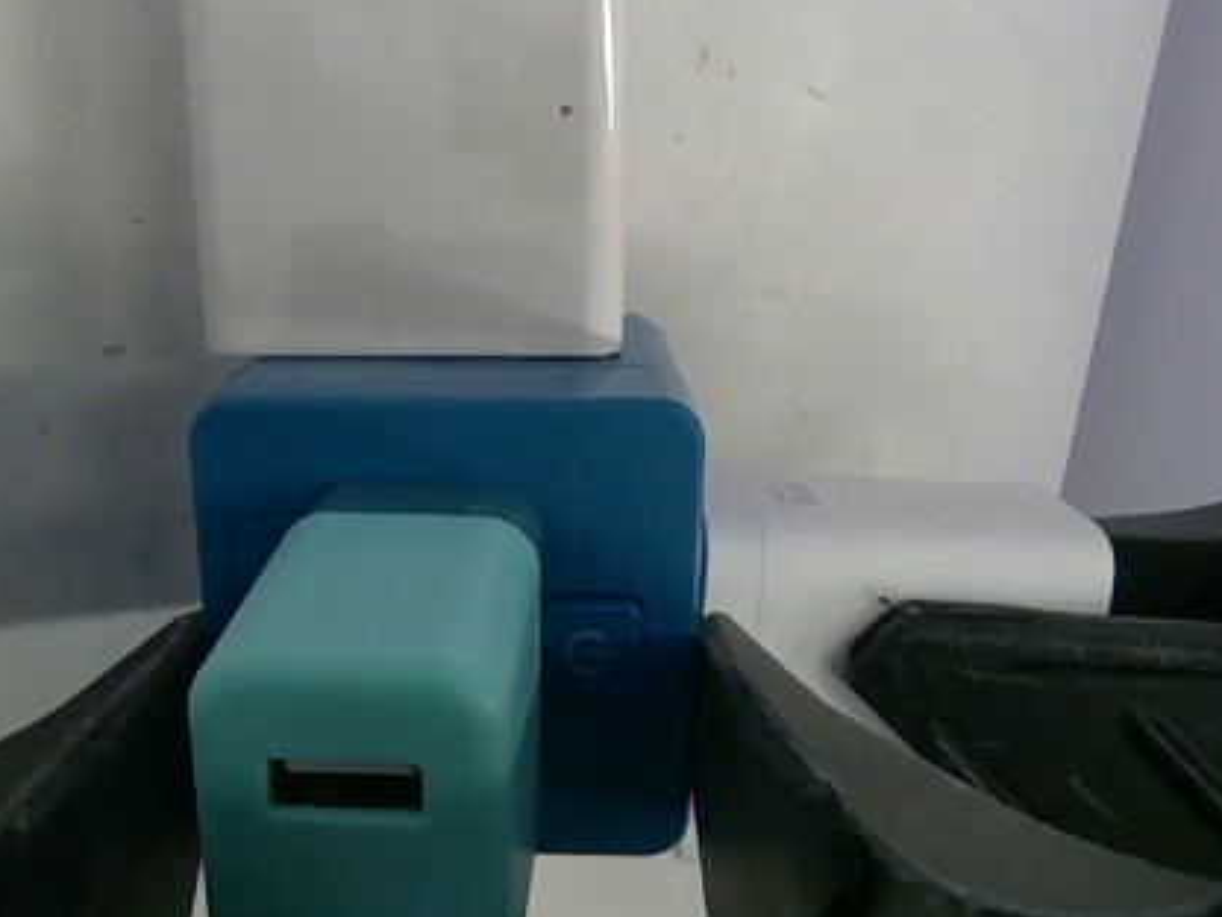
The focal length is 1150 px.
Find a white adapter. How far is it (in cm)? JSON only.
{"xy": [400, 54], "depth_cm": 13.4}
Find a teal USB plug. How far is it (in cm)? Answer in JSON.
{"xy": [368, 692], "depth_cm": 9.8}
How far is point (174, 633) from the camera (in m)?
0.137
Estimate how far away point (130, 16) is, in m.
0.164
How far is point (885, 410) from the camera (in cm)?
42.1
